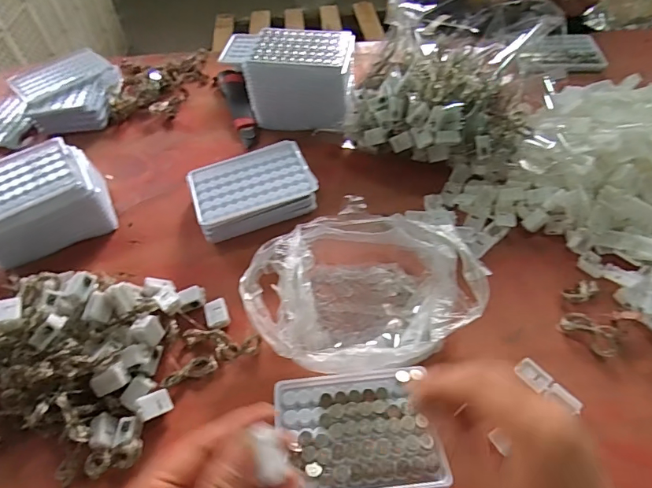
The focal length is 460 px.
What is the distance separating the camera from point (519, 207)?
0.511m

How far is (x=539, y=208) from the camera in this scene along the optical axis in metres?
0.496

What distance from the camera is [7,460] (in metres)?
0.381

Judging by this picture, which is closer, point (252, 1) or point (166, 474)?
point (166, 474)

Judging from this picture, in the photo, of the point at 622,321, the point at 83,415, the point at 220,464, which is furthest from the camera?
the point at 622,321

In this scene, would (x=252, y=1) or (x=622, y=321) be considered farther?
(x=252, y=1)

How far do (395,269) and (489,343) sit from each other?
0.118m

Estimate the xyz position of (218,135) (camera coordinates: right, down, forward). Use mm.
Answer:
(-151, -152, 641)

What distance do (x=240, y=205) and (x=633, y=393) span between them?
0.407 meters

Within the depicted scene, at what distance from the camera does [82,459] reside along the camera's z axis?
362 millimetres

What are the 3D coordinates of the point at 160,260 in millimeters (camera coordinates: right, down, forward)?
(-184, 19, 507)

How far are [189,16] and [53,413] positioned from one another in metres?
2.035

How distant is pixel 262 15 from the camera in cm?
175.5

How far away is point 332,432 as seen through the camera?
0.362 metres

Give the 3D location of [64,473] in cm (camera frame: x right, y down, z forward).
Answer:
(-20.8, 18.3, 36.3)

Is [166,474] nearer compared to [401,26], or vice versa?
[166,474]

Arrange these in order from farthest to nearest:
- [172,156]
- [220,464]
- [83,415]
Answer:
[172,156] > [83,415] > [220,464]

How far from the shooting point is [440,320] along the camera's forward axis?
0.400m

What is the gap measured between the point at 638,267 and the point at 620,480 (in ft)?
0.692

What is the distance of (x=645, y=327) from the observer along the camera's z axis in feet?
1.389

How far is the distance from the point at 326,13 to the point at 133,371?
5.619 ft

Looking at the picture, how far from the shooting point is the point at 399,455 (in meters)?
0.350

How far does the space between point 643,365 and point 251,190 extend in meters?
0.413
